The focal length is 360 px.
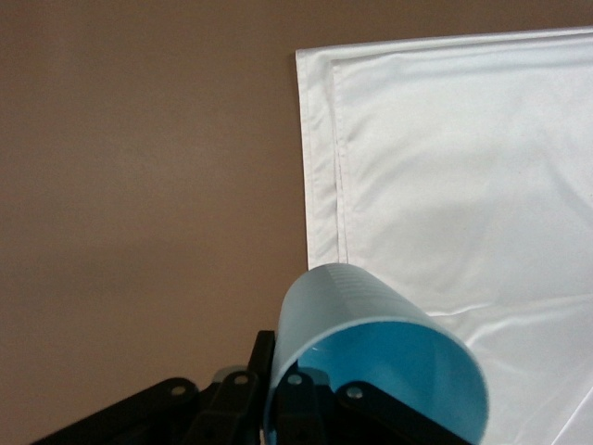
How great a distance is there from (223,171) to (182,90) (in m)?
0.11

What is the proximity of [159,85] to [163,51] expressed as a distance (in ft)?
0.14

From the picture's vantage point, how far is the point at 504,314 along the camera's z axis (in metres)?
0.51

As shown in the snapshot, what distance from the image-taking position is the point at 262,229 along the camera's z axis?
0.49m

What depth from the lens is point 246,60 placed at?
0.45 m

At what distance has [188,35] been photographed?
44.4 centimetres

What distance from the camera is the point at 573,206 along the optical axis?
486 mm

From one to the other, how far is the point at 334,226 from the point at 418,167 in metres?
0.14

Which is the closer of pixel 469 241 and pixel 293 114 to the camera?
pixel 293 114

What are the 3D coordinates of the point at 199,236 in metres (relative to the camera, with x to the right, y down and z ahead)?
(-0.135, 0.014, 0.487)

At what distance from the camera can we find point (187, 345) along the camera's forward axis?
1.682ft

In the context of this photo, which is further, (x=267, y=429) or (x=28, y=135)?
(x=28, y=135)

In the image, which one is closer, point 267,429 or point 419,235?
point 267,429

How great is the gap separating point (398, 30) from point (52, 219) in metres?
0.52

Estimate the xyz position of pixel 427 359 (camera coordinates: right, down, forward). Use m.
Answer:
(0.058, 0.060, 0.162)

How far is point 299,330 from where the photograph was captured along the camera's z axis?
125 millimetres

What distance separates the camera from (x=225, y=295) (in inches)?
19.73

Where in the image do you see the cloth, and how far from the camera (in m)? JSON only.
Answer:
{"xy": [445, 167], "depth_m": 0.474}
